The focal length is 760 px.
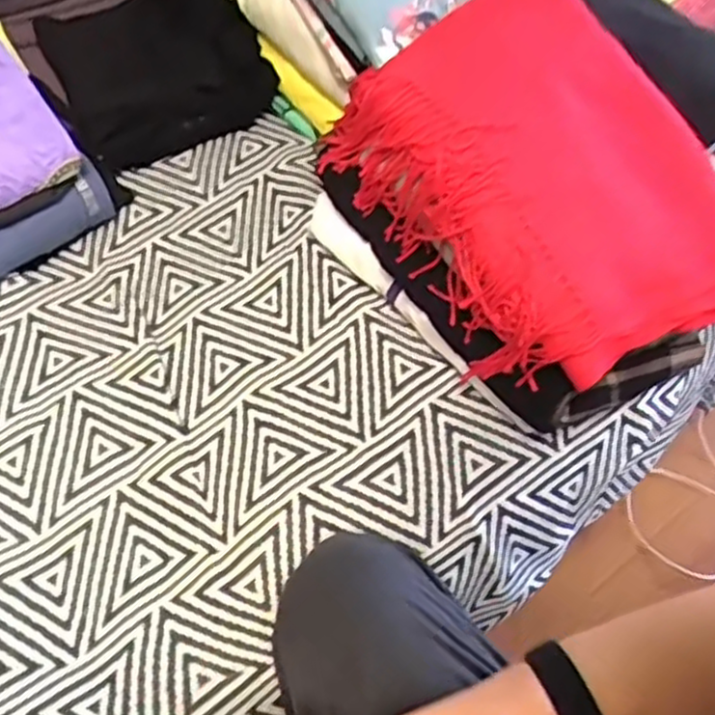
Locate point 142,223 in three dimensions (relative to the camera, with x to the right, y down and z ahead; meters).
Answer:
(-0.230, -0.143, 0.827)

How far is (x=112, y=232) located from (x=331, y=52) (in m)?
0.293

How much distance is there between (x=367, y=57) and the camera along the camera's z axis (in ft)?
2.297

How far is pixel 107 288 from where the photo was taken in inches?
31.00

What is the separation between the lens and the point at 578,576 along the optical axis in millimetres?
982

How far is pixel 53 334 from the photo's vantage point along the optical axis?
758mm

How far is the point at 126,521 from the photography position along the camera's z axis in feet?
2.135

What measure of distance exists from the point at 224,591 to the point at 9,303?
388 millimetres

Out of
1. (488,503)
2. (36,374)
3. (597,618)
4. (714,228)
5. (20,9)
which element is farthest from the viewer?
(597,618)

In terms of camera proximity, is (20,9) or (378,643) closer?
(378,643)

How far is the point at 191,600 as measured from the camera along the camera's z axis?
0.604 m

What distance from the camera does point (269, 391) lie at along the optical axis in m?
0.705

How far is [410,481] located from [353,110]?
335 mm

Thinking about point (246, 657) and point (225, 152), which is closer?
point (246, 657)

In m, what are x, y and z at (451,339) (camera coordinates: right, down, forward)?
(0.082, -0.016, 0.664)

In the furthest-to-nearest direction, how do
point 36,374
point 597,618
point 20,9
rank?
point 597,618 > point 20,9 > point 36,374

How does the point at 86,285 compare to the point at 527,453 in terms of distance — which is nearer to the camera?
the point at 527,453

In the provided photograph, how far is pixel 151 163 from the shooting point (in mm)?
845

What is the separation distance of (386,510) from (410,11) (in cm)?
43.9

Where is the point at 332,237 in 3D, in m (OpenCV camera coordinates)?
(-0.025, -0.118, 0.760)

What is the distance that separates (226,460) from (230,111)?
0.414 m

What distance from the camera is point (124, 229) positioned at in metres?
0.824

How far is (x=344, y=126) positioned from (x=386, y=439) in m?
0.283
